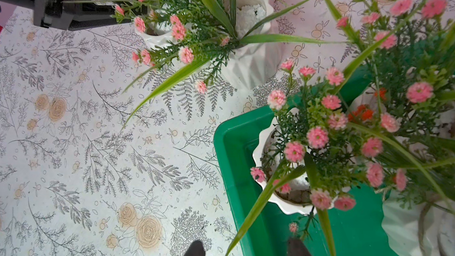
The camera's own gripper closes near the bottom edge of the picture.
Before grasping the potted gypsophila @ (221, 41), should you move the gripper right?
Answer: no
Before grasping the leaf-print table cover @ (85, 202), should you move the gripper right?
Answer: no
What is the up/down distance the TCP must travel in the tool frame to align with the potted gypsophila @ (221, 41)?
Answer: up 67 mm
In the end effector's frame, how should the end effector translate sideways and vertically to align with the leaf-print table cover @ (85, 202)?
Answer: left 239 mm, down 146 mm
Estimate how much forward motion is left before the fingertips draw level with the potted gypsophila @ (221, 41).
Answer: 150 mm
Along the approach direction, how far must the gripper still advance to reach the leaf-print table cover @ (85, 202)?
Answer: 181 mm
